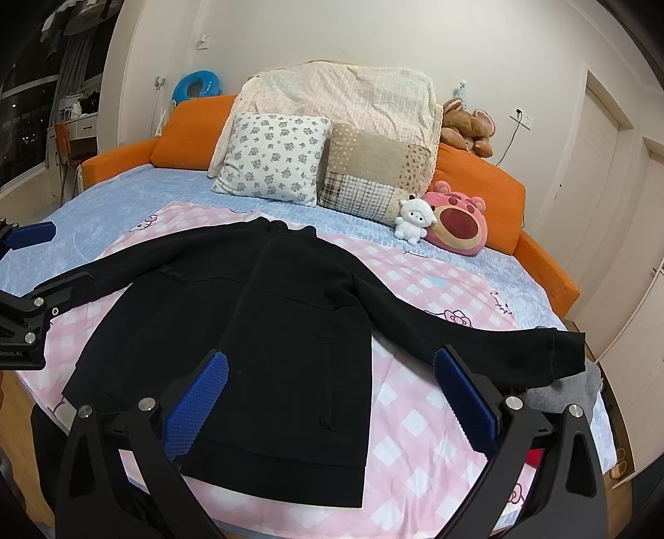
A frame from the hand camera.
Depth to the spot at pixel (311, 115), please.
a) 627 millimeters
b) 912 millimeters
b
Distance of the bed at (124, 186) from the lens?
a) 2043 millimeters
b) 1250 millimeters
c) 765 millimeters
c
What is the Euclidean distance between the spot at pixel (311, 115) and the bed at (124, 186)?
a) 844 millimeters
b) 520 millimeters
a
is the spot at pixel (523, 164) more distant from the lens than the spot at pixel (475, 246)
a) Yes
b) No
a
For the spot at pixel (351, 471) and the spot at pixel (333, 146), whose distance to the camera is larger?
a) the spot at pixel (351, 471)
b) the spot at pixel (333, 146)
b
